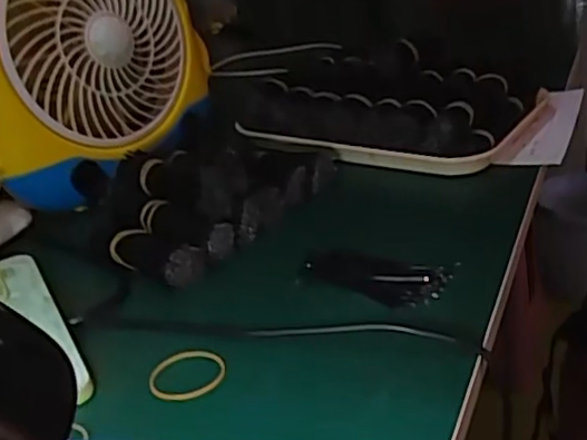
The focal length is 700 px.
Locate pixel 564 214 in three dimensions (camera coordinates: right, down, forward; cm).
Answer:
(59.5, -1.2, 148.2)

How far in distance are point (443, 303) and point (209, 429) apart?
0.168 m

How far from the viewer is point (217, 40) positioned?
118.8cm

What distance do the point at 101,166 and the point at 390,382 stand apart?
1.195 ft

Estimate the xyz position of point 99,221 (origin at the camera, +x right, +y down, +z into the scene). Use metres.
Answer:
(-0.148, 0.001, 0.583)

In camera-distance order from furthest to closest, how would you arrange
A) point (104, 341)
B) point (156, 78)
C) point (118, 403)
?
point (156, 78)
point (104, 341)
point (118, 403)

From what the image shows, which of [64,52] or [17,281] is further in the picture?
[64,52]

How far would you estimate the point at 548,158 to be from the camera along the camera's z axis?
62.8 centimetres

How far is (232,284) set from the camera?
52.5 centimetres

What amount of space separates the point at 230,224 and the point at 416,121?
0.197m

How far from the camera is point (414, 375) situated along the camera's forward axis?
1.318ft

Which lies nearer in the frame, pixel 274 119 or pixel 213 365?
pixel 213 365

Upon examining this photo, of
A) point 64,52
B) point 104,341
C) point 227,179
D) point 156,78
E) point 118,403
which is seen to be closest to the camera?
point 118,403

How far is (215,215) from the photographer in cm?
56.1

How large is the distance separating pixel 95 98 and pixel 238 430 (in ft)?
1.186

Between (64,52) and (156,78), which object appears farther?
(156,78)

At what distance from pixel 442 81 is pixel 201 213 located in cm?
32.3

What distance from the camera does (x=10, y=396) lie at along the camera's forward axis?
0.190 meters

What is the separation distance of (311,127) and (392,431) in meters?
0.383

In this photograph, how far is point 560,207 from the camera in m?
1.491

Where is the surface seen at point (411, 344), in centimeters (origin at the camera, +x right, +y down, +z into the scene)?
(7.1, 7.5, 41.8)

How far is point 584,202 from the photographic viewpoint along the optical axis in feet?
4.955

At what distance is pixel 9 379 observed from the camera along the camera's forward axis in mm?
192
